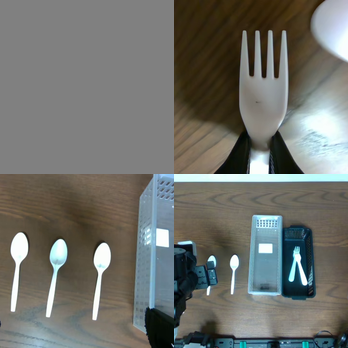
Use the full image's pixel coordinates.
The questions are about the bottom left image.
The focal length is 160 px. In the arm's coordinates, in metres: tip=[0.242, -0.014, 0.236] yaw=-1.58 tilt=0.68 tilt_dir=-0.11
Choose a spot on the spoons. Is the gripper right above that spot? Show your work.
Spoons: at (58, 253)
Spot straight below the gripper: (60, 302)
Error right in the picture: about -0.006 m
Error up in the picture: about 0.104 m
Picture right, in the arm's axes = (cos(yaw), sin(yaw)) = (cos(-1.58), sin(-1.58)) = (-0.009, -1.000)
Picture up, in the arm's axes = (-sin(yaw), cos(yaw)) = (1.000, -0.009)
Move = error right * picture right + error up * picture up = -0.006 * (-0.009, -1.000) + 0.104 * (1.000, -0.009) = (0.104, 0.005) m
Goal = tip + move = (0.242, -0.014) + (0.104, 0.005) = (0.346, -0.009) m
Length of the move = sqrt(0.104^2 + 0.005^2) = 0.104 m
Lined up (within 0.02 m)? 0.104 >= 0.02, so no
